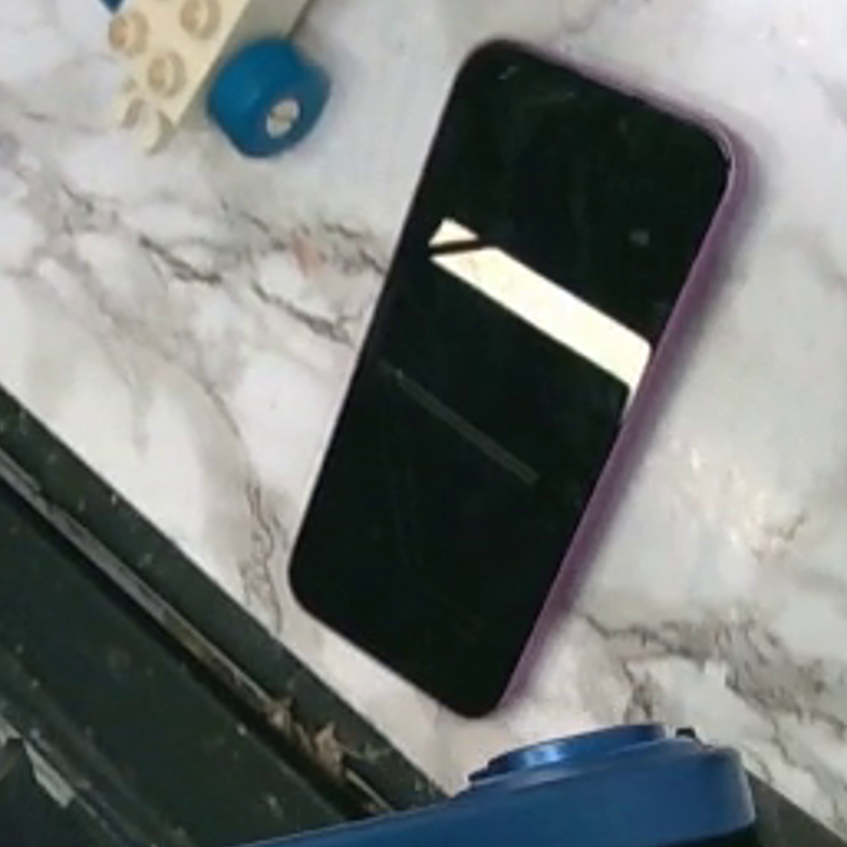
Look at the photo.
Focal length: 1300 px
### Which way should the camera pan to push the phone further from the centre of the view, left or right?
left

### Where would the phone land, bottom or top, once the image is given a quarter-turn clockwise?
bottom

